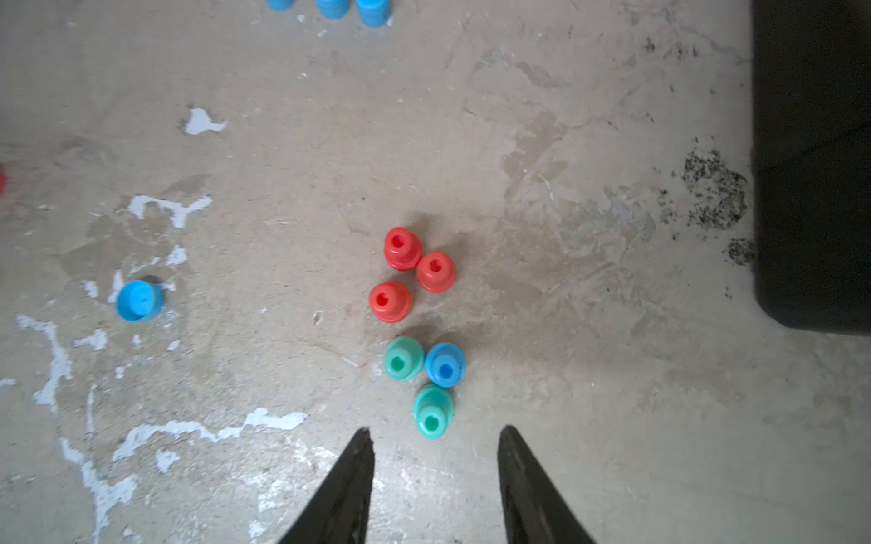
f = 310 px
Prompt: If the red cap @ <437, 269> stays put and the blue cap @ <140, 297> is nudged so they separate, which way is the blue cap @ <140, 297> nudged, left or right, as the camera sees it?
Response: left

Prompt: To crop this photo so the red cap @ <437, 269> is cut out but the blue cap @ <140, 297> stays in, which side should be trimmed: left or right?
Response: right

